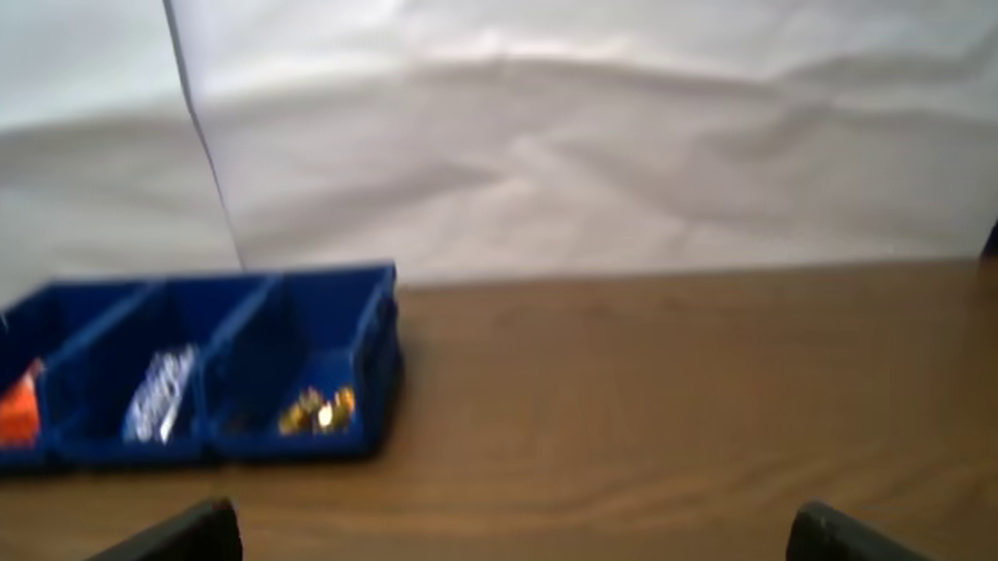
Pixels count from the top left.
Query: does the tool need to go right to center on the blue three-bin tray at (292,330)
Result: no
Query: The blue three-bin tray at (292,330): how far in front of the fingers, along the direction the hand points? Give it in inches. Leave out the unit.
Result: 13.5
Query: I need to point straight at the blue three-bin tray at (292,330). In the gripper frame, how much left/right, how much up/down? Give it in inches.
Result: left by 7.6 and down by 6.2
